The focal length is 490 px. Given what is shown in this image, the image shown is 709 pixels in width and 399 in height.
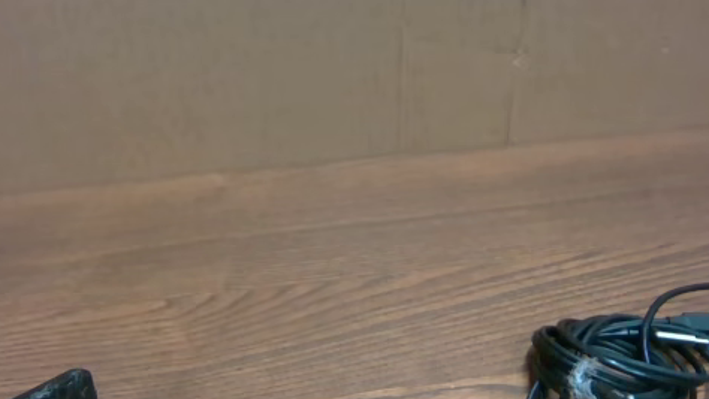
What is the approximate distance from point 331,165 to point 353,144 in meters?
0.039

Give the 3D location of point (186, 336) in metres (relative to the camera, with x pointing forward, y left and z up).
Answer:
(0.349, 0.124, -0.101)

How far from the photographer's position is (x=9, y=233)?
1.635 feet

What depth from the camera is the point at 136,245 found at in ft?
1.527

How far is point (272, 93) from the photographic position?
0.586 meters

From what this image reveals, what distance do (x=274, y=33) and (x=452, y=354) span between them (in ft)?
1.332

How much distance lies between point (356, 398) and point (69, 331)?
230 mm

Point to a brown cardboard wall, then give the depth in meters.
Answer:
(311, 63), 0.577 meters

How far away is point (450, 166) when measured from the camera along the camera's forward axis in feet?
1.978

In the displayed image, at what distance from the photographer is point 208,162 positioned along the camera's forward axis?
609 mm

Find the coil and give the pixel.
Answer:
(624, 353)

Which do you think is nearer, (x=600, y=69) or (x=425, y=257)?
(x=425, y=257)

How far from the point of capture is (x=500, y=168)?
0.592 meters

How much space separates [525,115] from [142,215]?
48.6cm

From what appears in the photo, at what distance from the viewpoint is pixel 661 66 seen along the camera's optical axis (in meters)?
0.644

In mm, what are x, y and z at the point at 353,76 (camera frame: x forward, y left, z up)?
(591, 2, 146)

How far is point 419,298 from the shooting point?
0.379 meters

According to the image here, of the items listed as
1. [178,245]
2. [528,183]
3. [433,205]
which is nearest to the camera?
[178,245]
